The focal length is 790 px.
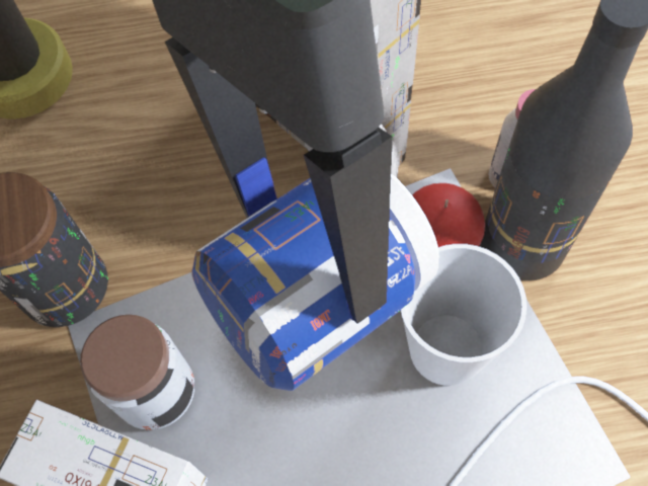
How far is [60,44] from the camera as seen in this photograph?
0.78 metres

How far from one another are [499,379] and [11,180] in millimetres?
410

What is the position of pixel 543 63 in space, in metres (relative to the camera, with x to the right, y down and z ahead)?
(0.218, -0.179, 0.784)

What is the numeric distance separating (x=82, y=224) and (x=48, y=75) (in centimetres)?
15.1

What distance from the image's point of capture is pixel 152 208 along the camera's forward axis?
73.2cm

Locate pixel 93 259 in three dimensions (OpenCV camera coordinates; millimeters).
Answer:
(-190, 14, 657)

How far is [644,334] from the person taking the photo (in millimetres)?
662

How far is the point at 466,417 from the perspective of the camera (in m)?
0.64

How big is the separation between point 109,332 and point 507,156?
31.5 centimetres

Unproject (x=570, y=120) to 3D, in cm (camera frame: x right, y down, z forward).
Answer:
(15.5, -7.7, 49.5)

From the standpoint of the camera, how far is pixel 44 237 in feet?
1.87

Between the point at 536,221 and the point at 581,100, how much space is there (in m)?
0.12

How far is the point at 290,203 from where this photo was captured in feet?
1.18

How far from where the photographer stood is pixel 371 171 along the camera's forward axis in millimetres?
272

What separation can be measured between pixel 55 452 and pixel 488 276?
1.109 feet

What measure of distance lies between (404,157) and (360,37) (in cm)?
51.1

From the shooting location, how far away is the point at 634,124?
0.75 meters

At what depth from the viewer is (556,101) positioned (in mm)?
498
